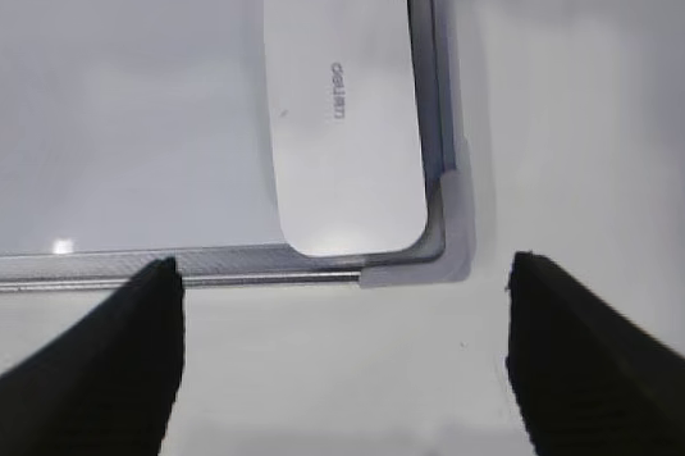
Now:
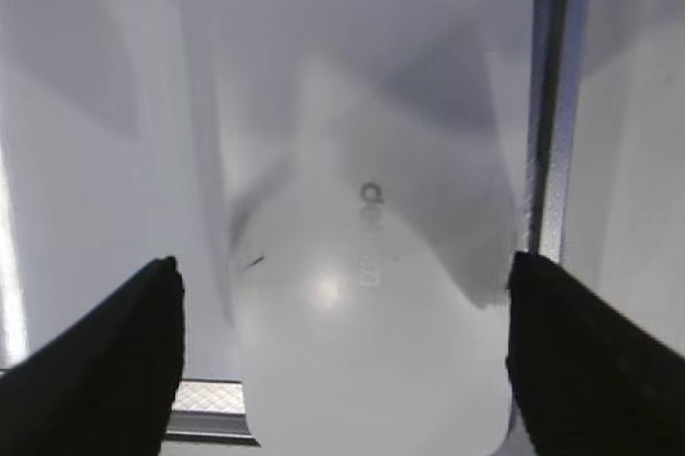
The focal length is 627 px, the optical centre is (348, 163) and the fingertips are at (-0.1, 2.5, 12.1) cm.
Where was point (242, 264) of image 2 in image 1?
[276, 116]
